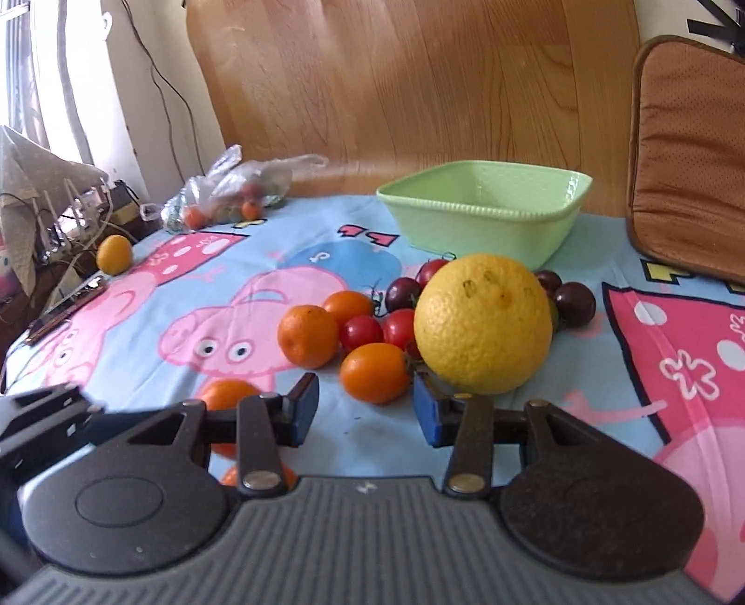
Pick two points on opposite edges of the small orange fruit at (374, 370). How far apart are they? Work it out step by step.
True size ~ 3.1 cm
Edge pixels: (374, 342), (374, 405)
Apparent size = 405 - 342 = 63 px
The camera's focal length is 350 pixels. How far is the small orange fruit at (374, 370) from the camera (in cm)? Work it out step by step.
Depth = focal length * true size / apparent size = 350 * 3.1 / 63 = 17.2 cm
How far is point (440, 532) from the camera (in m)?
0.04
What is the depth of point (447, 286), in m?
0.15
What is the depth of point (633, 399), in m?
0.13
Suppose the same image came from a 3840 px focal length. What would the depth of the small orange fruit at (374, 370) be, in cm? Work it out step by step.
Depth = focal length * true size / apparent size = 3840 * 3.1 / 63 = 189.0 cm
